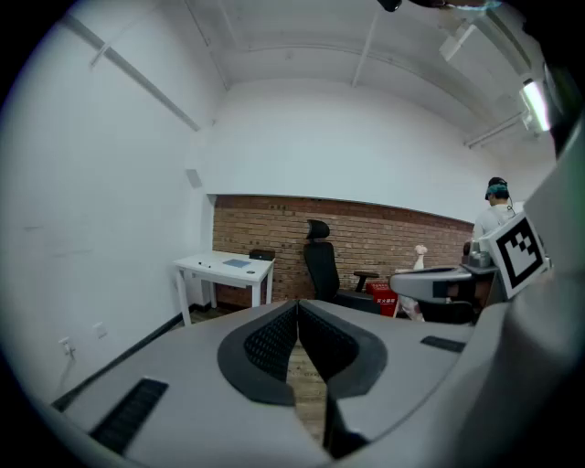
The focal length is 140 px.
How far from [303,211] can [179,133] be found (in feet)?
5.031

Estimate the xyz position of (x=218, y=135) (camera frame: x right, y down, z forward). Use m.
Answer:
(-0.915, -1.152, 1.334)

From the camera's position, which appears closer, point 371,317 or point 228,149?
point 371,317

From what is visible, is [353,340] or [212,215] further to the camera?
[212,215]

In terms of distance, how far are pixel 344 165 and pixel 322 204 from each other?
0.461 meters

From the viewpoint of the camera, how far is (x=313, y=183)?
4.295 ft

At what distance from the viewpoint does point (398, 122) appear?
1.210 meters

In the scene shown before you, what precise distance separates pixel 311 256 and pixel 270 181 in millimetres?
836

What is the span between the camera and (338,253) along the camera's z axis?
1.460 metres

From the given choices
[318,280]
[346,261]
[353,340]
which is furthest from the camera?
[346,261]

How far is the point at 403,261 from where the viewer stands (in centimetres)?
141.4

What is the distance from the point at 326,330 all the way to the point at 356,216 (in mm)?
1538

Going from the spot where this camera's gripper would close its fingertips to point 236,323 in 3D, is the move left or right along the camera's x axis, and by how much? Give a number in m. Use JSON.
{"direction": "left", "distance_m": 0.041}

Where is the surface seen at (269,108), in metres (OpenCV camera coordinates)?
(-0.298, -1.461, 1.297)

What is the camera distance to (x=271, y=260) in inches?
53.38

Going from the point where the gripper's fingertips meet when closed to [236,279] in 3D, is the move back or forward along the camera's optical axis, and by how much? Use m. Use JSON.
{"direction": "forward", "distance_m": 0.819}

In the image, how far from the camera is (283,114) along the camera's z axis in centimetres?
129.3

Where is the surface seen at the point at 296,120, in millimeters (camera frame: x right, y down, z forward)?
(24, -1241, 1289)

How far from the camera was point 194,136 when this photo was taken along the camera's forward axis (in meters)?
1.154

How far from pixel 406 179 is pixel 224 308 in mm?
2700

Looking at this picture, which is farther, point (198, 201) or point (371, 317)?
point (198, 201)

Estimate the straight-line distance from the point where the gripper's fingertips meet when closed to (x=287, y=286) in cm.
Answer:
151.1

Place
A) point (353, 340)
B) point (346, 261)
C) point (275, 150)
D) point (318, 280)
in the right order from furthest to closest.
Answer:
1. point (346, 261)
2. point (275, 150)
3. point (318, 280)
4. point (353, 340)

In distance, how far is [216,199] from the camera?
153.3 cm

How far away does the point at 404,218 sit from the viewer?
140.4 cm

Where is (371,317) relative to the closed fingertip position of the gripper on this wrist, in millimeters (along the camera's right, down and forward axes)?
(37, -3, -43)

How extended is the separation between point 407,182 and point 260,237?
5.822 feet
